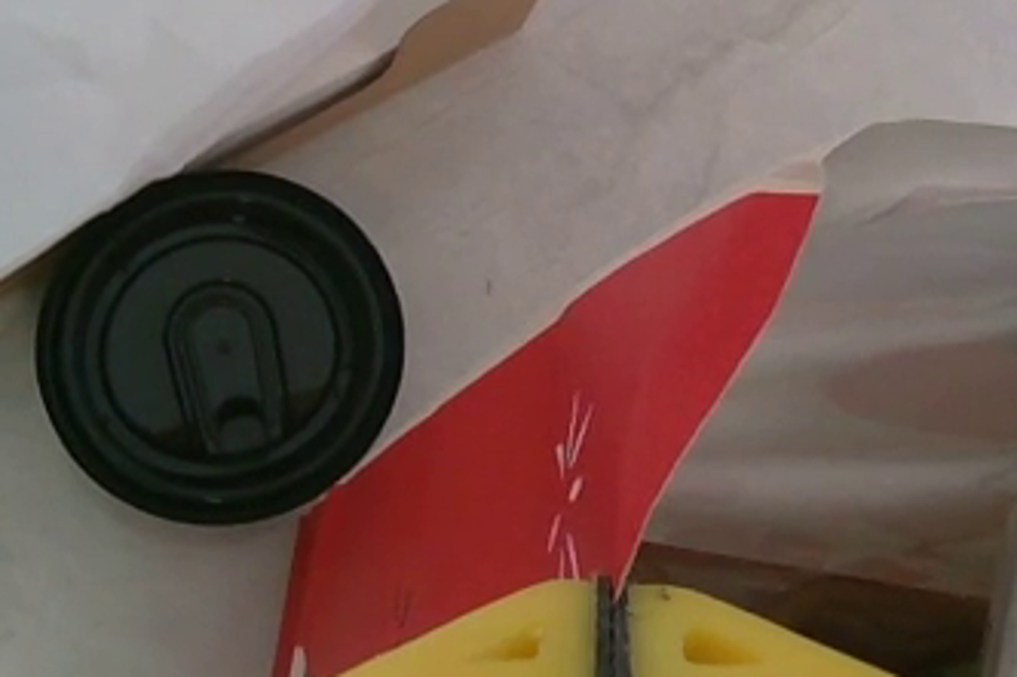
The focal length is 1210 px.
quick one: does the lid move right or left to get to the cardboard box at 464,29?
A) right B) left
A
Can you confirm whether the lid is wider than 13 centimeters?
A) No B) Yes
A
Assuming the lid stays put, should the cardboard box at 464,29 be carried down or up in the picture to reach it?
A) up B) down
B
